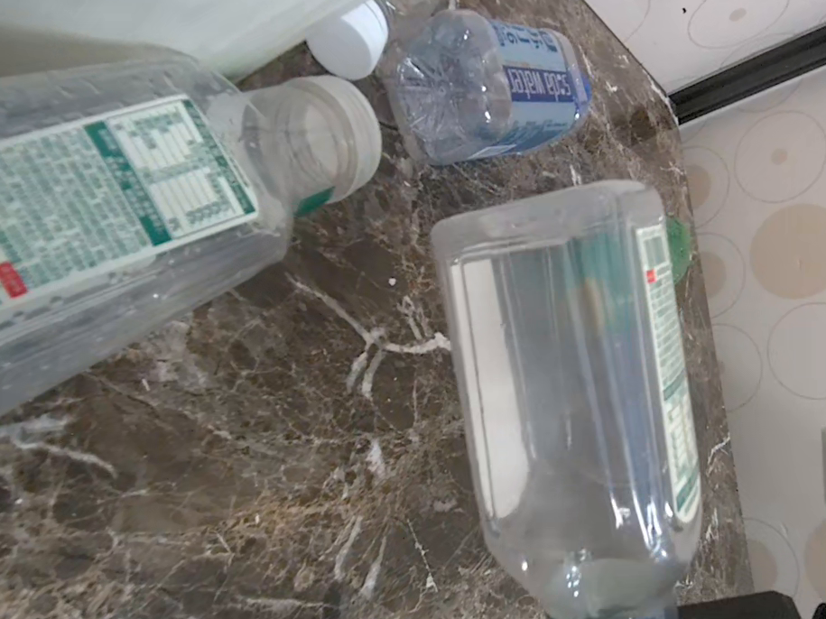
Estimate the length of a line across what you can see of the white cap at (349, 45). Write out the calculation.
Real span ≈ 3.3 cm
Endpoints: (319, 61), (388, 27)
Span in pixels = sqrt((388 - 319)^2 + (61 - 27)^2) = 77 px
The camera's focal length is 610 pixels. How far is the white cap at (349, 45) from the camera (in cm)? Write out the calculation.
Depth = focal length * real span / span in pixels = 610 * 3.3 / 77 = 26.1 cm
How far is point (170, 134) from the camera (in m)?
0.14
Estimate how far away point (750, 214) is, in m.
0.74
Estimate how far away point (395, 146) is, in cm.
30.1
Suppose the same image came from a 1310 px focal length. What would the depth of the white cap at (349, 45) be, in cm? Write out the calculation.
Depth = focal length * real span / span in pixels = 1310 * 3.3 / 77 = 56.1 cm
